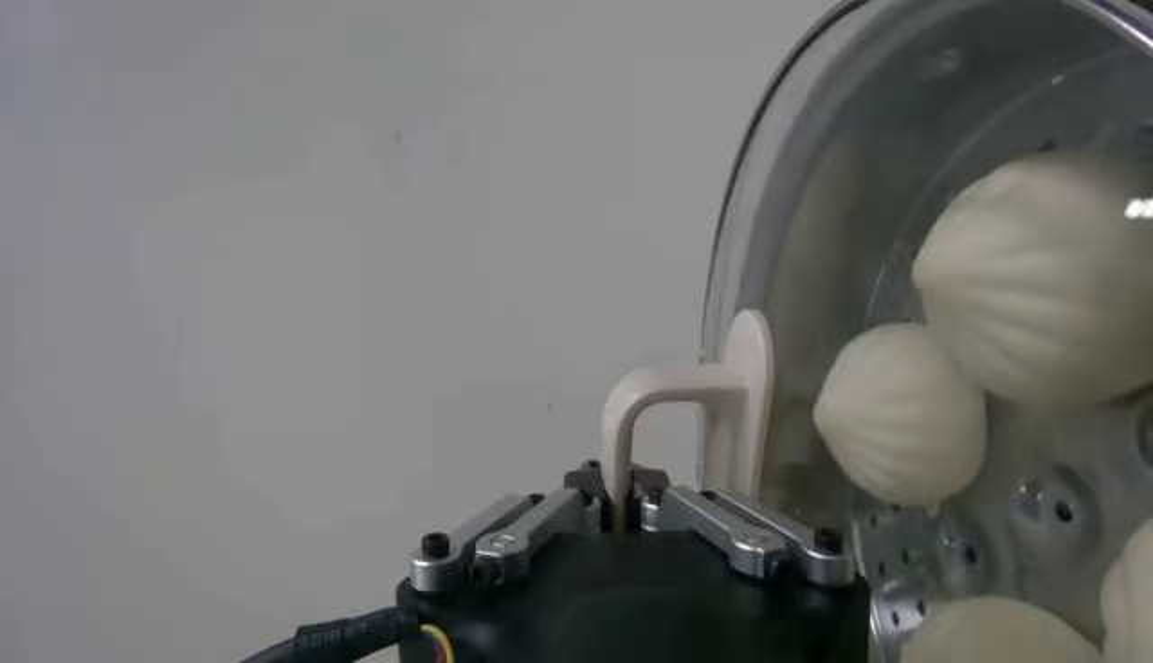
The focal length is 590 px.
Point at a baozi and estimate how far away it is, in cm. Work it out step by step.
Pixel: (896, 413)
Edge pixels: (841, 351), (962, 487)
Size in the image = √((962 − 841)² + (487 − 351)²) = 182 px
True size ≈ 7.3 cm
Depth = focal length × true size ÷ size in the image = 590 × 7.3 ÷ 182 = 23.7 cm
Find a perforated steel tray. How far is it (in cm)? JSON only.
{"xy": [1036, 525], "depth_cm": 22.1}
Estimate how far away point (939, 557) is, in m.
0.269
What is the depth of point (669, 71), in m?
0.484
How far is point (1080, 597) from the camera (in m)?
0.204
